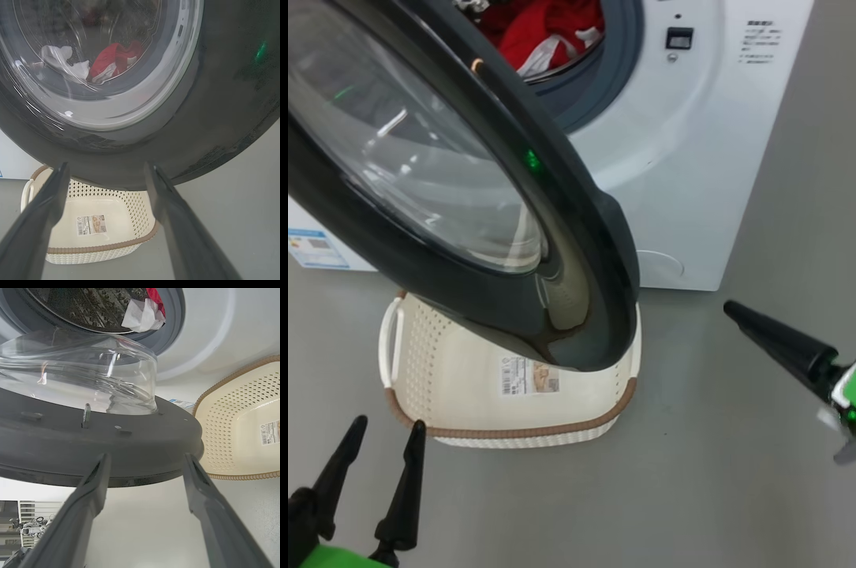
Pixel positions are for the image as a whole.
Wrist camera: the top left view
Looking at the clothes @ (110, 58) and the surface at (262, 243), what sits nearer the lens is the clothes @ (110, 58).
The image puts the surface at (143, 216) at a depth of 479 mm.
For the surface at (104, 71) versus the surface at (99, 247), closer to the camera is the surface at (99, 247).
